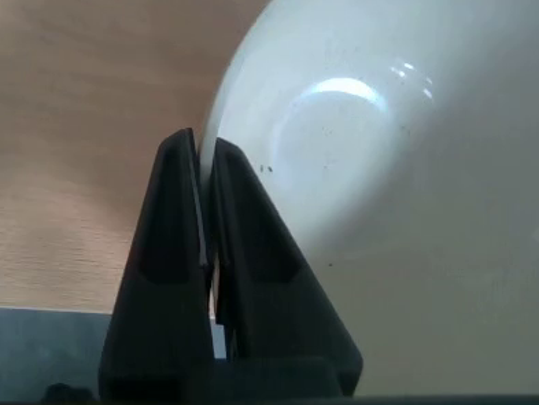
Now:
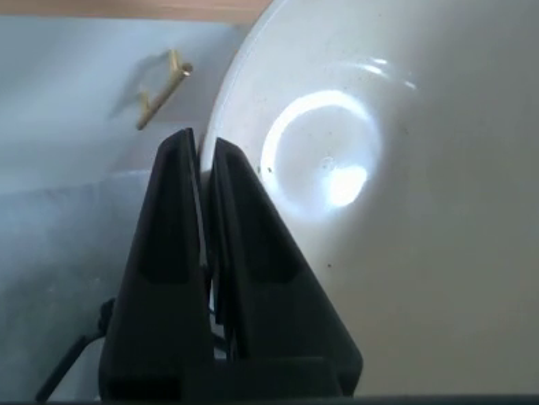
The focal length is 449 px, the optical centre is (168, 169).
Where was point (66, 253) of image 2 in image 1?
[23, 322]
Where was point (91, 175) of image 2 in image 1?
hidden
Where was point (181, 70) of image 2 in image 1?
hidden
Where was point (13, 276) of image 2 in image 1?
out of view
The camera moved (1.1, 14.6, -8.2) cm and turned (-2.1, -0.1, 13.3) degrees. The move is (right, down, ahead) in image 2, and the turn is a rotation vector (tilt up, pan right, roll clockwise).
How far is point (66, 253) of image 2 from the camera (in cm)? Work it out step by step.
Same point in image 1: (23, 322)
Lens distortion: small
With the camera's turn undone = (23, 322) rotated by (2.1, 0.1, -13.3) degrees = (62, 333)
Shift in y = 333 - 253 = 80 px
Pixels from centre = 333 - 169 = 164 px
Depth = (focal length · move down - pixels from centre · move ahead) / shift = (449 · 14.6 - 164 · (-8.2)) / 80 = (6555.4 - (-1344.8)) / 80 = 7900.2 / 80 = 98.8 cm
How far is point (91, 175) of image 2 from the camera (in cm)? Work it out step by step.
Same point in image 1: hidden, so can't triangulate
Depth ≈ 83.3 cm
